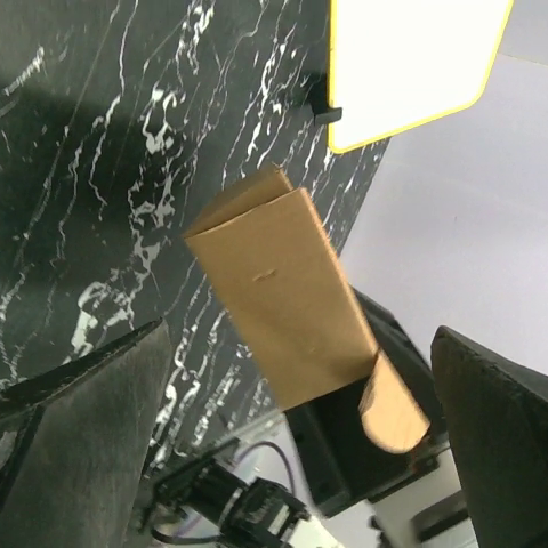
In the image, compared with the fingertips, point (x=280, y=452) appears lower.
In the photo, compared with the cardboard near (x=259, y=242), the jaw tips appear lower.
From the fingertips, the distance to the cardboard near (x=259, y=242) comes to 48 millimetres.
